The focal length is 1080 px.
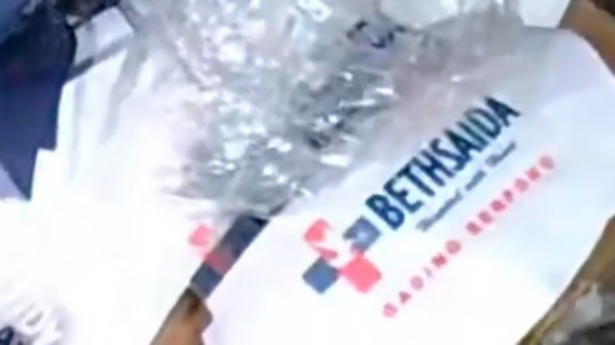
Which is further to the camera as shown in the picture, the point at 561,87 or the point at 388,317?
the point at 561,87

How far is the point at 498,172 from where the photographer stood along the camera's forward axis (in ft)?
1.97

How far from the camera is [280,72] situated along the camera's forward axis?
0.68 meters

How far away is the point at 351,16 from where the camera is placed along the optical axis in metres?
0.69

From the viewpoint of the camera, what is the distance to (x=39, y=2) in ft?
2.19

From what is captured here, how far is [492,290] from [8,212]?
0.926 ft

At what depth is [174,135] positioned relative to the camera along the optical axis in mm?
655

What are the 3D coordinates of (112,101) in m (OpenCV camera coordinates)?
(-0.117, -0.043, 0.657)

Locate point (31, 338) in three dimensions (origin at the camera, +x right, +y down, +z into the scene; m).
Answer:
(-0.162, 0.097, 0.634)

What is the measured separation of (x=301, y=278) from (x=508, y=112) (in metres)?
0.15

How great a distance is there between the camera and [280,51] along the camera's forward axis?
683mm

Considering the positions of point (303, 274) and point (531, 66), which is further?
point (531, 66)

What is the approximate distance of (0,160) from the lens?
2.088 ft

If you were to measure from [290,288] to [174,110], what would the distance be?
143 millimetres

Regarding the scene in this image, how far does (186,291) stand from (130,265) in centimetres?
3.6

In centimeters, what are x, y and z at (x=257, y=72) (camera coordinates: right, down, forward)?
(-3.1, -6.2, 67.6)

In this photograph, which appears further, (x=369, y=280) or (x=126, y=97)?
(x=126, y=97)

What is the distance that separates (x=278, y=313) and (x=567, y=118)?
20.2 cm

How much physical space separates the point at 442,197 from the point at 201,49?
182mm

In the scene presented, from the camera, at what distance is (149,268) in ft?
2.10

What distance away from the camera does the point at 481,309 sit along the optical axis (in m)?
0.59
